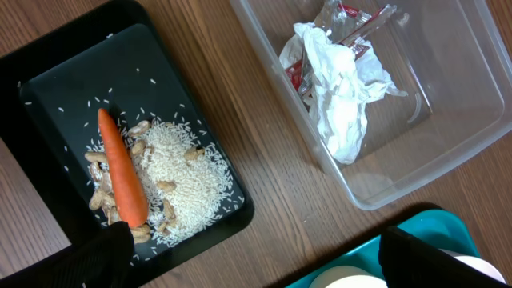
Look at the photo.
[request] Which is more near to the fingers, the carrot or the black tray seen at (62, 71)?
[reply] The carrot.
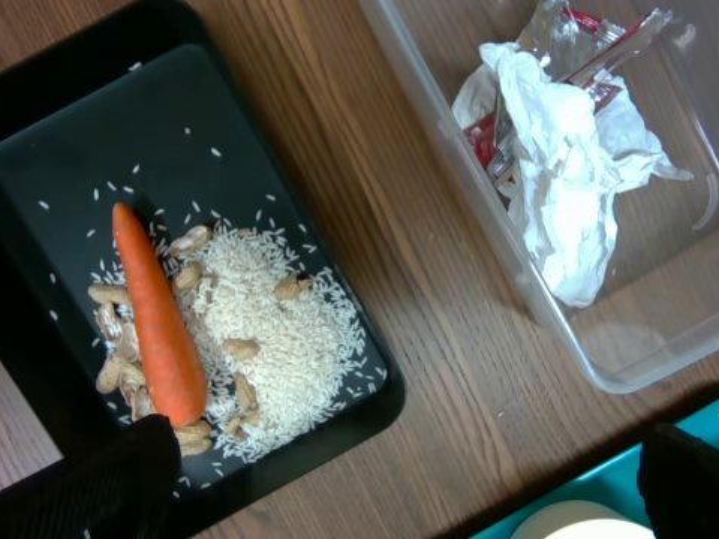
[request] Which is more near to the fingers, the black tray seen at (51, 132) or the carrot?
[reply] The carrot.
